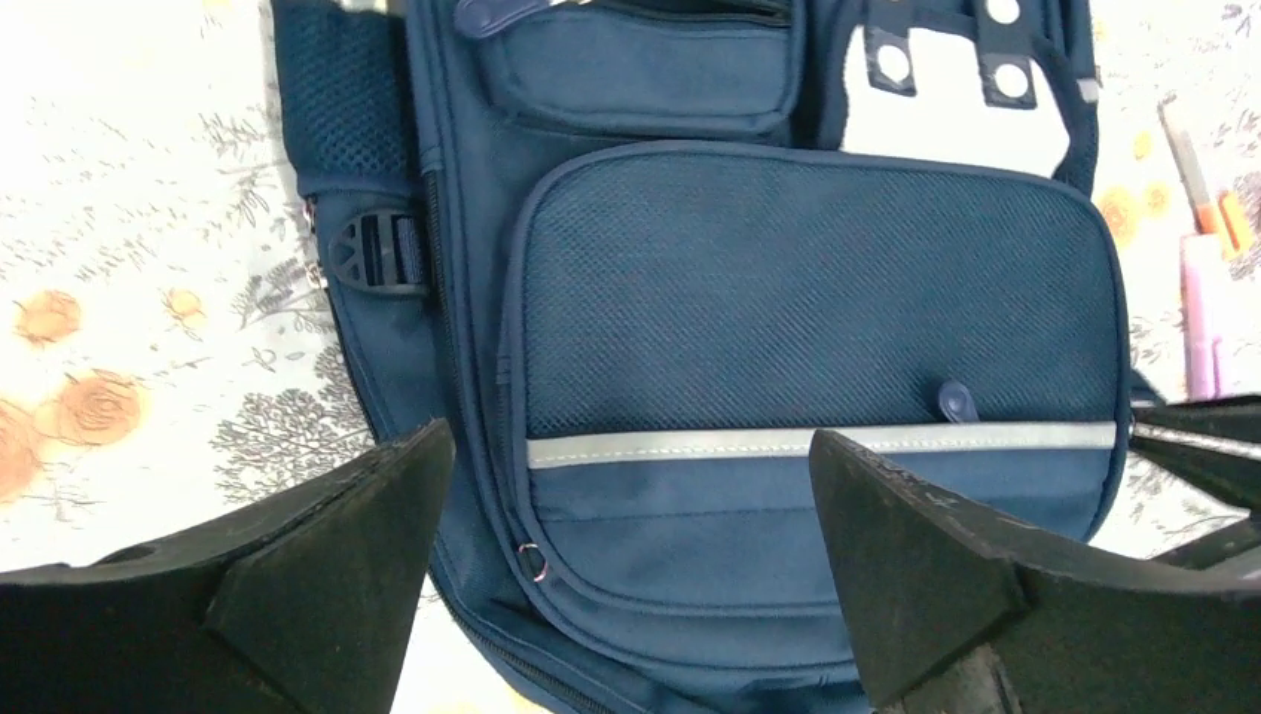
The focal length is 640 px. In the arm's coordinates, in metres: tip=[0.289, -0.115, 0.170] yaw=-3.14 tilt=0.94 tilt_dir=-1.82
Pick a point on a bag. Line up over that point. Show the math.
Bag: at (650, 286)
Going straight down, the gripper lands at: (570, 426)
Gap right in the image ~ 0.025 m
Gap up in the image ~ 0.045 m
Image right, in the arm's axes = (cos(yaw), sin(yaw)) = (cos(-3.14), sin(-3.14)) = (-1.000, -0.002)
Image up, in the arm's axes = (-sin(yaw), cos(yaw)) = (0.002, -1.000)
Move = gap right * image right + gap up * image up = 0.025 * (-1.000, -0.002) + 0.045 * (0.002, -1.000) = (-0.025, -0.045) m
Target = tip + move = (0.289, -0.115) + (-0.025, -0.045) = (0.264, -0.160) m
Length of the move = sqrt((-0.025)**2 + (-0.045)**2) = 0.051 m
Lined up before moving (within 0.02 m)? 0.051 >= 0.02, so no
